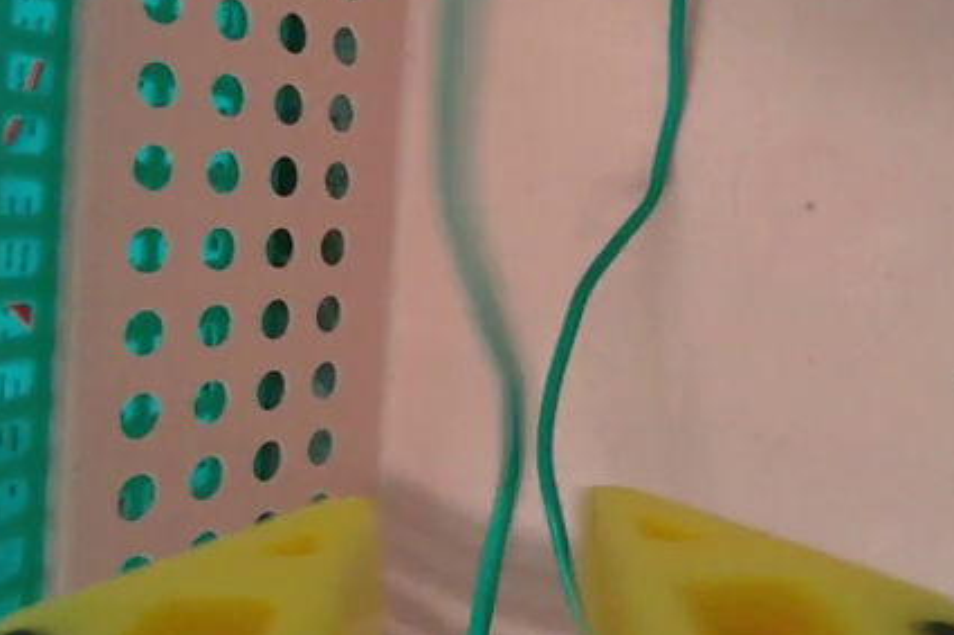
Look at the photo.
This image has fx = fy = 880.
Operator: fingertips to the pink basket at 232,108, forward component along the gripper's pointing direction only?
(a) 94 millimeters
(b) 148 millimeters
Robot: (a)
Operator: Where's the pink basket at 232,108 relative to the claw, left or right?
(a) right
(b) left
Robot: (b)
